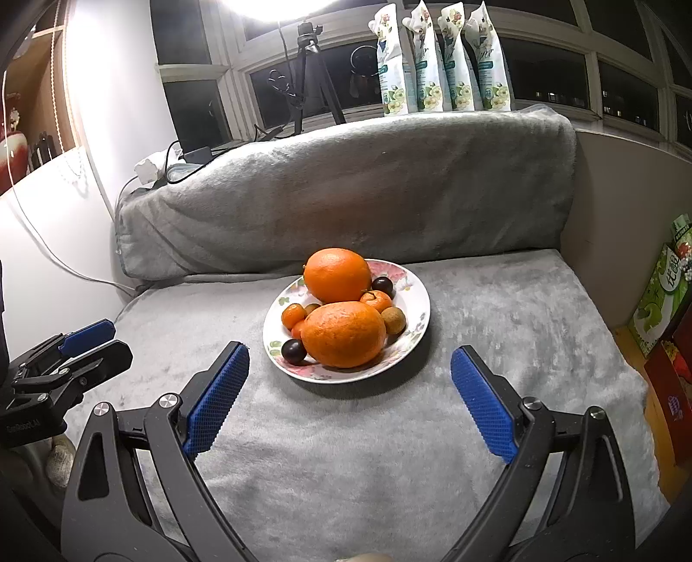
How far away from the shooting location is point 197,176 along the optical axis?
34.1cm

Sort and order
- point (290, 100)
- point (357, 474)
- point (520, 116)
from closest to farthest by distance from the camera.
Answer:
point (357, 474) < point (520, 116) < point (290, 100)

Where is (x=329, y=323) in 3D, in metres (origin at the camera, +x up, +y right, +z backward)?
(-0.041, -0.015, -0.211)

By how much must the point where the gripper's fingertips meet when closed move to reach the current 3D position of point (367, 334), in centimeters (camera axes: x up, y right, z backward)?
(-1.3, 1.5, -8.1)

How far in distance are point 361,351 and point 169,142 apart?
77.8 cm

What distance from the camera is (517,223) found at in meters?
0.303

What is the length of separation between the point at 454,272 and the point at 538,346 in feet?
0.490

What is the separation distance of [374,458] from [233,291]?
0.337 metres

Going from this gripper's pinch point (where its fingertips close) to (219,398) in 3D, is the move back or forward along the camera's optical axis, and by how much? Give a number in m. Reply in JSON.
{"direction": "back", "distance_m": 0.048}

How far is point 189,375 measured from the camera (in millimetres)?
277

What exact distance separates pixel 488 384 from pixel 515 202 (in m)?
0.298

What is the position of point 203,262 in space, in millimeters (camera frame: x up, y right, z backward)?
(19, -261, -430)

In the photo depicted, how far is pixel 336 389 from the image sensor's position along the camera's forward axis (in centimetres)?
23.3

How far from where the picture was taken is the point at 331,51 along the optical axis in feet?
2.558

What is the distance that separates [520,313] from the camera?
0.808 ft

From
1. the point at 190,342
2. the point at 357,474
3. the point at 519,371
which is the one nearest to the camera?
the point at 357,474

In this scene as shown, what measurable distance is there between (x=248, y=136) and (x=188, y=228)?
81.6cm

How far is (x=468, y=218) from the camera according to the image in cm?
31.6

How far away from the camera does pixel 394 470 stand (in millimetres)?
157

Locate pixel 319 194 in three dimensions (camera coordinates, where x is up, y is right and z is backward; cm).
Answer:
(9.8, -3.5, -32.1)

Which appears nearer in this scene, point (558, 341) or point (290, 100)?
point (558, 341)

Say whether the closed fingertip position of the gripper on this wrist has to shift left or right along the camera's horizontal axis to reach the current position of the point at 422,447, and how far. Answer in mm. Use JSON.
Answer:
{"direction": "right", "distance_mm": 56}

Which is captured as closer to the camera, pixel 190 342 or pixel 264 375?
pixel 264 375

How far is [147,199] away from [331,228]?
0.368 metres

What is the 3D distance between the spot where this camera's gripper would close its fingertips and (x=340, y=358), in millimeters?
88

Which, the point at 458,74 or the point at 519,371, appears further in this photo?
the point at 458,74

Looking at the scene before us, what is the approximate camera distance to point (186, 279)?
0.468m
